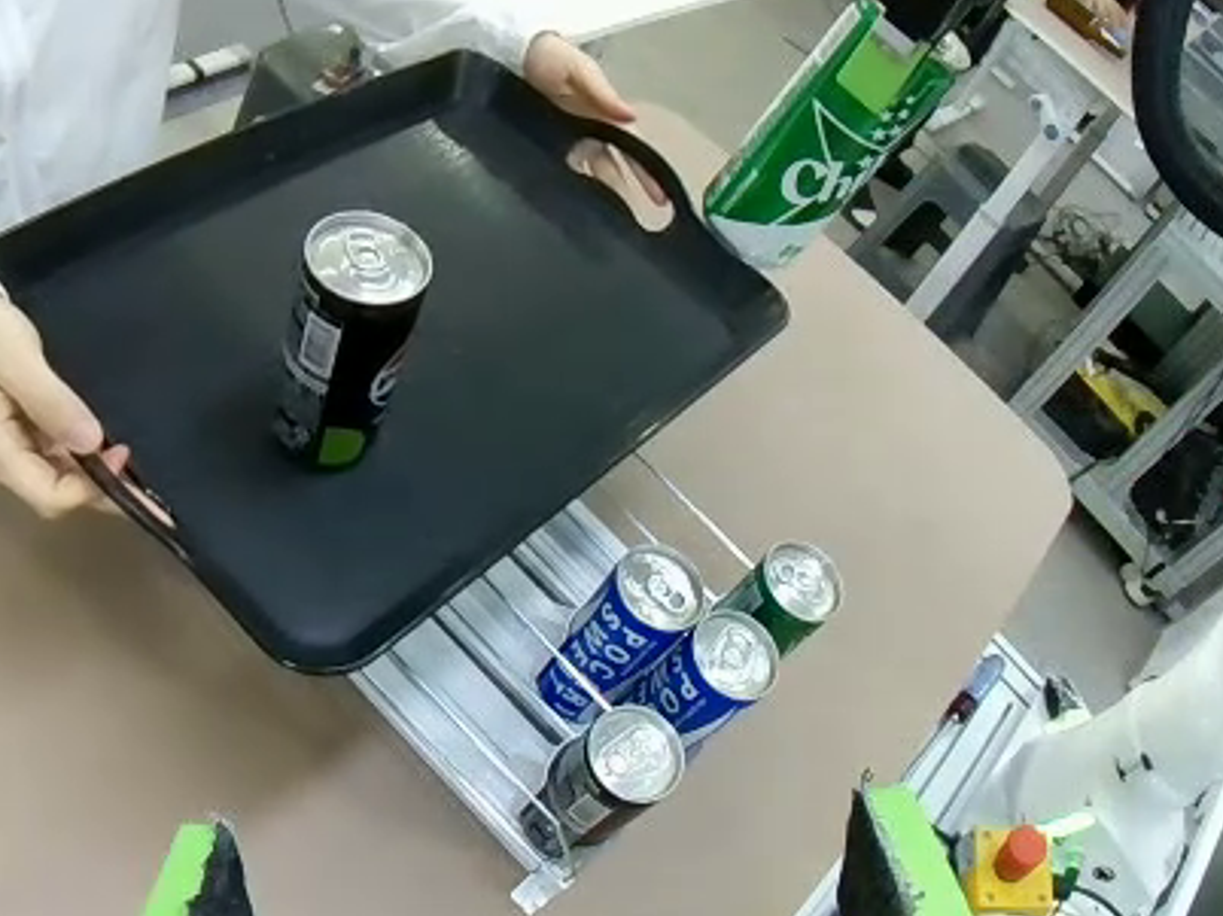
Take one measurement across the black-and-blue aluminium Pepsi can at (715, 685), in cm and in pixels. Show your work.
Actual size ≈ 4.7 cm
Endpoints: (679, 644), (737, 710)
Size in pixels = sqrt((737 - 679)^2 + (710 - 644)^2) = 88 px
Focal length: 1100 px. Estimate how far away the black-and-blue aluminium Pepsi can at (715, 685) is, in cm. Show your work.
Distance = focal length * actual size / size in pixels = 1100 * 4.7 / 88 = 58.8 cm
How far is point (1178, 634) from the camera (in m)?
2.132
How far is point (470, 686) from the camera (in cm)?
66.4
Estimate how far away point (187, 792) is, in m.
0.590
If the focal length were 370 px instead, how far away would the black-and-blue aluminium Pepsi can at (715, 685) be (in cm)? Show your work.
Distance = focal length * actual size / size in pixels = 370 * 4.7 / 88 = 19.8 cm
